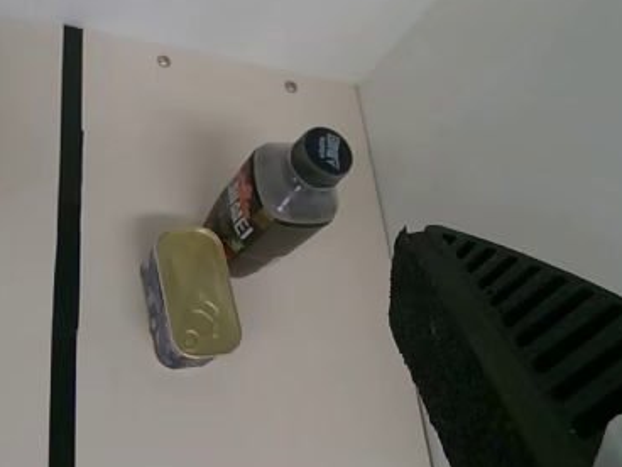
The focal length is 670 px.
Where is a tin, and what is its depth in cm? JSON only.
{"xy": [198, 300], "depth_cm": 49.3}
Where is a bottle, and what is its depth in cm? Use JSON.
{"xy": [264, 197], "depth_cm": 46.8}
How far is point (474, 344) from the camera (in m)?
0.082
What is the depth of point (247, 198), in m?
0.481
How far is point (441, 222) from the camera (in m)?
0.597
